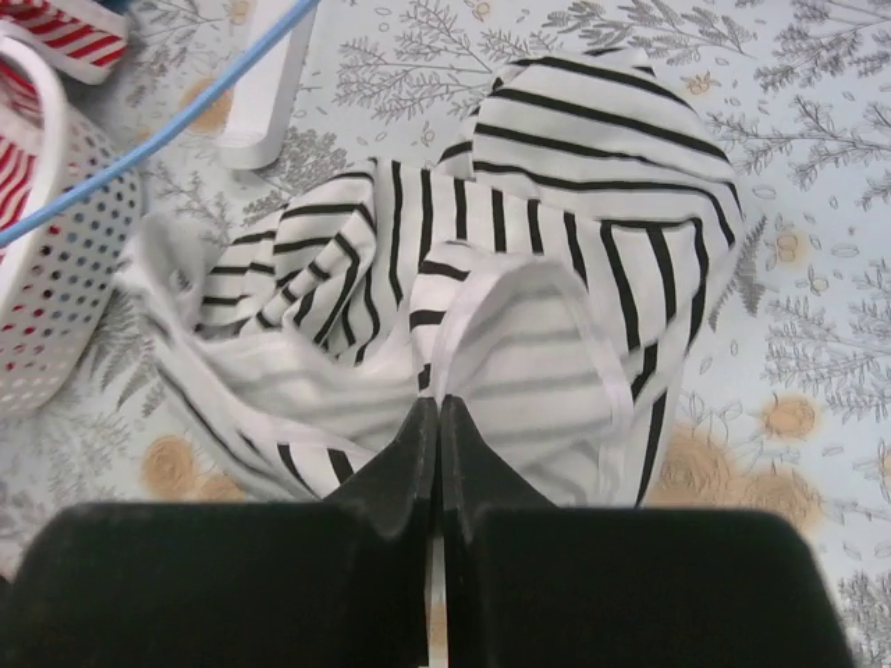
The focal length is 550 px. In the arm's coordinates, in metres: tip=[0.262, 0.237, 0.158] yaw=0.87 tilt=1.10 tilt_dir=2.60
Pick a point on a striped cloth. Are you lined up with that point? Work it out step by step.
Striped cloth: pixel (536, 279)
Spot straight below the gripper: (492, 423)
Offset right in the image ≈ 0.020 m
Offset up in the image ≈ 0.052 m
Image right, in the arm's axes = (cos(yaw), sin(yaw)) = (cos(0.87), sin(0.87)) = (0.645, 0.764)
Image up, in the arm's axes = (-sin(yaw), cos(yaw)) = (-0.764, 0.645)
Move = offset right × image right + offset up × image up = 0.020 × (0.645, 0.764) + 0.052 × (-0.764, 0.645) = (-0.027, 0.049) m
New position = tip + move = (0.262, 0.237) + (-0.027, 0.049) = (0.235, 0.286) m
Length of the move = √((-0.027)² + 0.049²) = 0.056 m
Lined up (within 0.02 m)? 0.056 ≥ 0.02, so no
